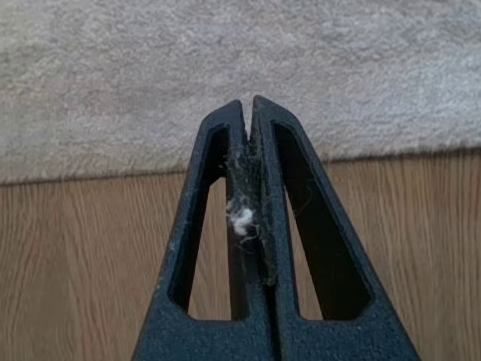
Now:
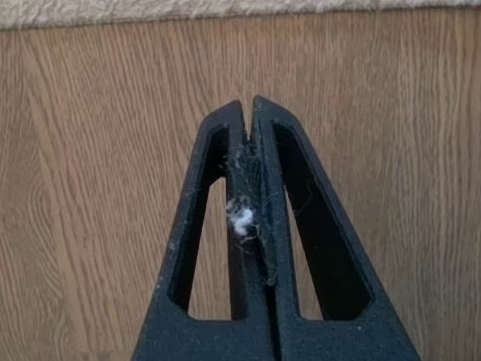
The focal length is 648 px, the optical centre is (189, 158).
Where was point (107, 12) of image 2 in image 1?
[129, 166]
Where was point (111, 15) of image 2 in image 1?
[132, 168]
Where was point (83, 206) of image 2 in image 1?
[101, 330]
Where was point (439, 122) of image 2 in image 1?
[387, 249]
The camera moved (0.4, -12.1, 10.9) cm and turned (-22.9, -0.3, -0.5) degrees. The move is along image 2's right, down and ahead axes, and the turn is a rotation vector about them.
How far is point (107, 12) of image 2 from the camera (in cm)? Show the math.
Match in image 1: (129, 166)
Lens distortion: small
Without the rotation = (129, 166) rotated by (22.9, 0.3, 0.5) degrees = (129, -107)
Disparity in y = -107 - 12 = -119 px
Pixels from centre = -107 - 158 = -265 px
Depth = (focal length * move down - pixels from centre * move ahead) / disparity = (648 * (-12.1) - (-265) * 10.9) / (-119) = (-7840.8 - (-2888.5)) / (-119) = -4952.3 / (-119) = 41.6 cm
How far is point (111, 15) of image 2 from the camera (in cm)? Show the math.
Match in image 1: (132, 168)
Lens distortion: small
Without the rotation = (132, 168) rotated by (22.9, 0.3, 0.5) degrees = (132, -105)
Disparity in y = -105 - 15 = -120 px
Pixels from centre = -105 - 158 = -263 px
Depth = (focal length * move down - pixels from centre * move ahead) / disparity = (648 * (-12.1) - (-263) * 10.9) / (-120) = (-7840.8 - (-2866.7)) / (-120) = -4974.1 / (-120) = 41.5 cm
